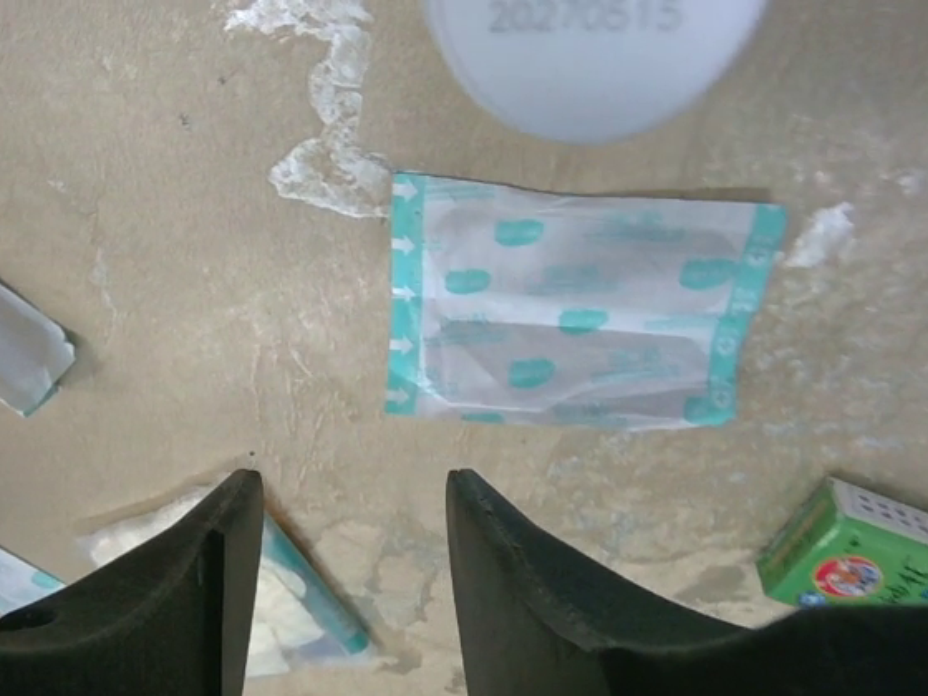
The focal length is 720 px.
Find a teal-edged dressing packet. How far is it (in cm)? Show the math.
Location: (582, 299)
Edge pixels: (391, 292), (750, 323)
Size in pixels = √((750 - 391)² + (323 - 292)²) = 360 px
Physical size ≈ 8.9 cm
Depth = focal length × physical size / size in pixels = 720 × 8.9 / 360 = 17.8 cm
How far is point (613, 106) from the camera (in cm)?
15.5
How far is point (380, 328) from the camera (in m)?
0.20
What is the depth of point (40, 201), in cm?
20.3
